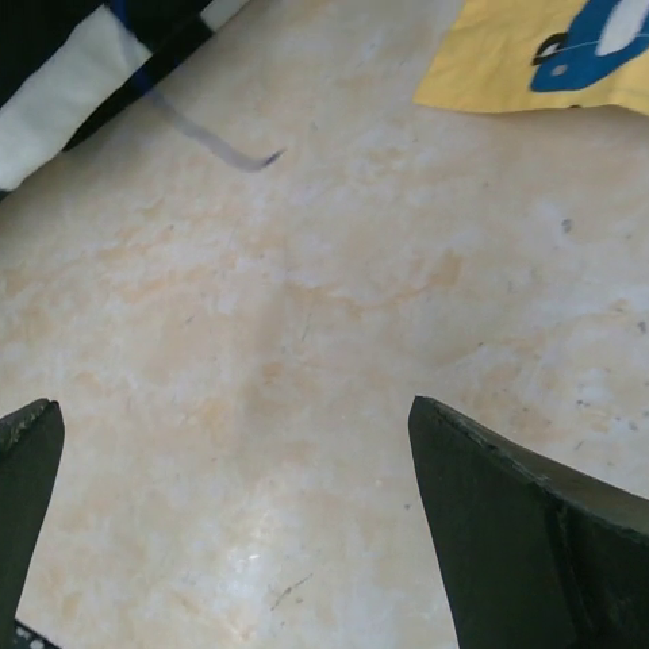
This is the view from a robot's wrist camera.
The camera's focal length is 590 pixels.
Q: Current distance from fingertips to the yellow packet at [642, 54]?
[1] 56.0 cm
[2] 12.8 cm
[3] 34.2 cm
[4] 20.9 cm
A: [4]
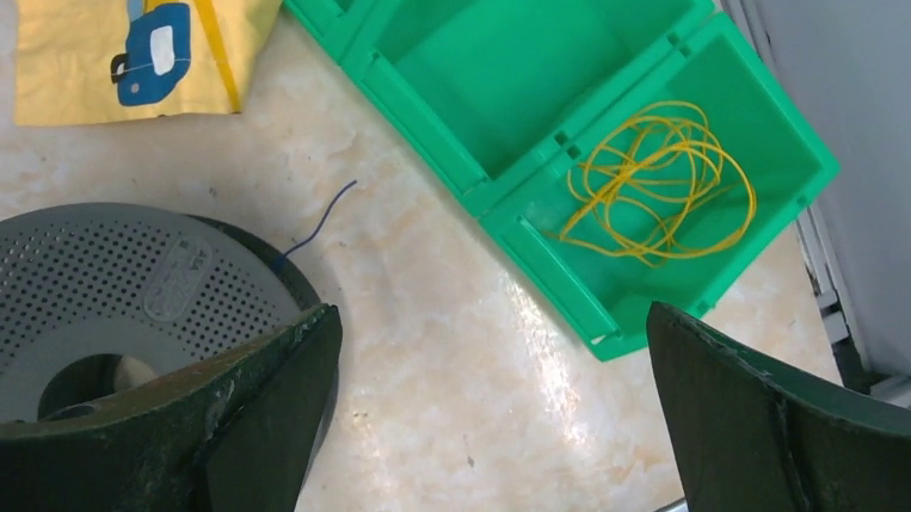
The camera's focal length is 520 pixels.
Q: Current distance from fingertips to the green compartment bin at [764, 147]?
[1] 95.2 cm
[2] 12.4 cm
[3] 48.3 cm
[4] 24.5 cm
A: [4]
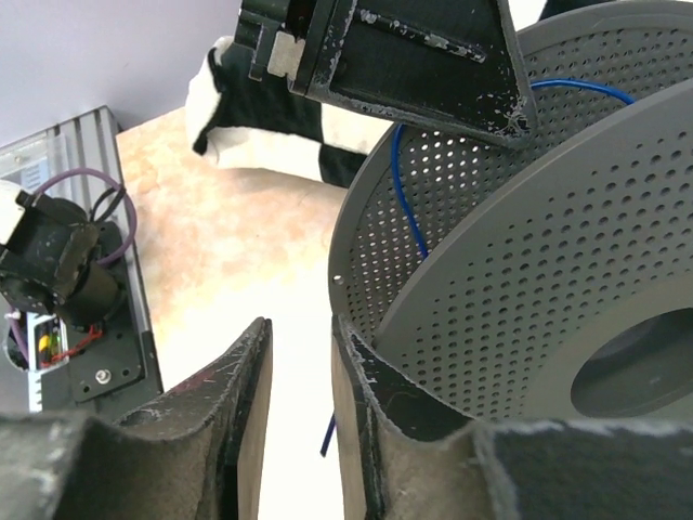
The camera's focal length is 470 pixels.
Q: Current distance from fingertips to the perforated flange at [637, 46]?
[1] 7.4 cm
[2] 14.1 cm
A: [2]
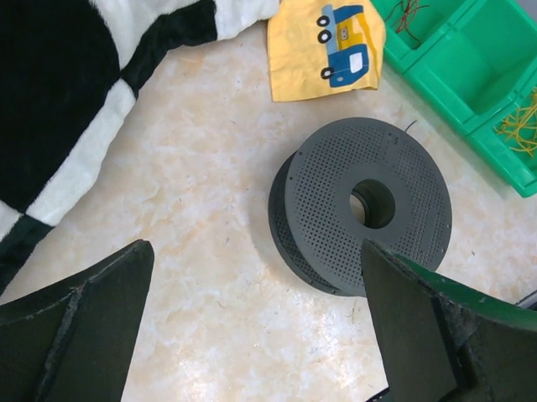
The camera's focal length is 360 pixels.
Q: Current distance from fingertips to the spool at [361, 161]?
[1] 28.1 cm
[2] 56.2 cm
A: [1]
